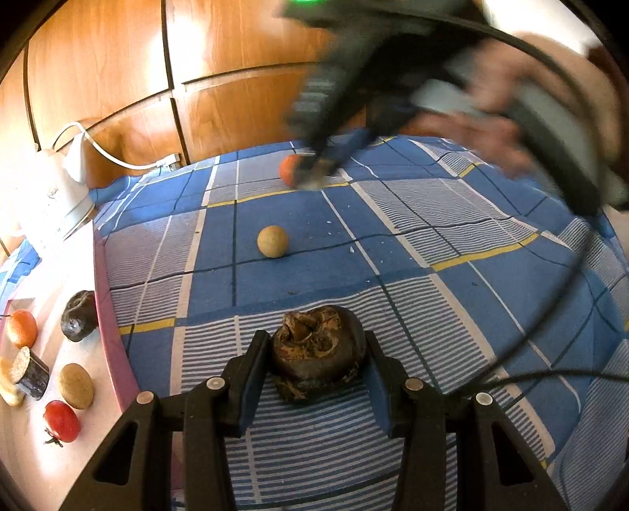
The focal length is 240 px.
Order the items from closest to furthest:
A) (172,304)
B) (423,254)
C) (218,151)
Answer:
(172,304)
(423,254)
(218,151)

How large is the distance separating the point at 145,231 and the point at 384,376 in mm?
262

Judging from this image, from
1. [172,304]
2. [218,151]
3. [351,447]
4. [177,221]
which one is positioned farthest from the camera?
[218,151]

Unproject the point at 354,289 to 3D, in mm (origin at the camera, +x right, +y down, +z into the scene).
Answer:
(25, 21, 150)

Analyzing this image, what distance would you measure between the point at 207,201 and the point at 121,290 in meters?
0.143

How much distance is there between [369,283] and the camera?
0.154 m

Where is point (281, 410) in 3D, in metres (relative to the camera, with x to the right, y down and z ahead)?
(-0.015, 0.069, 0.092)

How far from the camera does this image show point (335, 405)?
0.307 ft

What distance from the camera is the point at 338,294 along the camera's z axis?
0.485ft

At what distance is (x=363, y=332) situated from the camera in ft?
0.329

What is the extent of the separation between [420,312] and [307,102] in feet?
0.429

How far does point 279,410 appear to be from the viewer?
0.092m

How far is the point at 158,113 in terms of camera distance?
331mm

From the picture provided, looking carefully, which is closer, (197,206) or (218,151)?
(197,206)

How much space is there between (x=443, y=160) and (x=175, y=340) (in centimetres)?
40.1

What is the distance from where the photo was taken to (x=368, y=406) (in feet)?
0.301

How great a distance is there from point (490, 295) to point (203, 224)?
25.4 centimetres

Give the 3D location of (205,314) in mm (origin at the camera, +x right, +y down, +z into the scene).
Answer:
(-68, 36, 137)

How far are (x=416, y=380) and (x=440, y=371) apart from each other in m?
0.044

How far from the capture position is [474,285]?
0.145 metres

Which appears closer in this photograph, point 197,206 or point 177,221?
point 177,221

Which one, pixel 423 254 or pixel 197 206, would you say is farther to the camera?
pixel 197 206

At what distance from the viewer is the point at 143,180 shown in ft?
1.212
